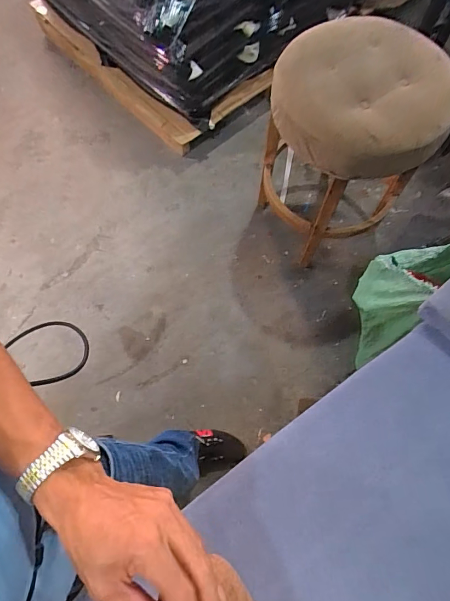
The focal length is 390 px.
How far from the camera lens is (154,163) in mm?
1680

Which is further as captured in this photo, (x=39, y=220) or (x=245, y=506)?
(x=39, y=220)

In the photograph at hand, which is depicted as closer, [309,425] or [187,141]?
[309,425]

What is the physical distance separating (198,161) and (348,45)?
2.679 feet

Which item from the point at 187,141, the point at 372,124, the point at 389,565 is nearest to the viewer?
the point at 389,565

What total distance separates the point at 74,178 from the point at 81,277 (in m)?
0.47

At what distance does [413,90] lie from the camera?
0.95 metres

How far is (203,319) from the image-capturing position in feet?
4.43

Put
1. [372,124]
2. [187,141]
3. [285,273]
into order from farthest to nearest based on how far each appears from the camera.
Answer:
[187,141] → [285,273] → [372,124]

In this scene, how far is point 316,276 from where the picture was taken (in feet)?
4.64

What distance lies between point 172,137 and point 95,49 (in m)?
0.61

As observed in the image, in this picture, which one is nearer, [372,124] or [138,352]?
[372,124]

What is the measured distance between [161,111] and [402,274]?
1.24 meters

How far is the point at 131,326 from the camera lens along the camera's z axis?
135.4cm

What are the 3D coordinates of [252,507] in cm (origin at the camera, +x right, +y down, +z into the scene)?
(3.4, 25.6, 46.9)

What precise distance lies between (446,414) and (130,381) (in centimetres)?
98.8

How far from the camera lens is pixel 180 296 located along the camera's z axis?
1.38 meters

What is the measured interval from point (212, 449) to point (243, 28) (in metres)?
1.40

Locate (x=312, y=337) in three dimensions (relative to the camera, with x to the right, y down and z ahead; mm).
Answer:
(296, 130, 1330)

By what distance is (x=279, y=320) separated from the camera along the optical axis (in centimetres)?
135.5

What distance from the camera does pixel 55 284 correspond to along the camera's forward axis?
4.646ft

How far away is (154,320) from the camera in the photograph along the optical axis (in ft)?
4.47

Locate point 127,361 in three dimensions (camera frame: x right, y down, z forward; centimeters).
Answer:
(-32.7, 20.7, 130.2)
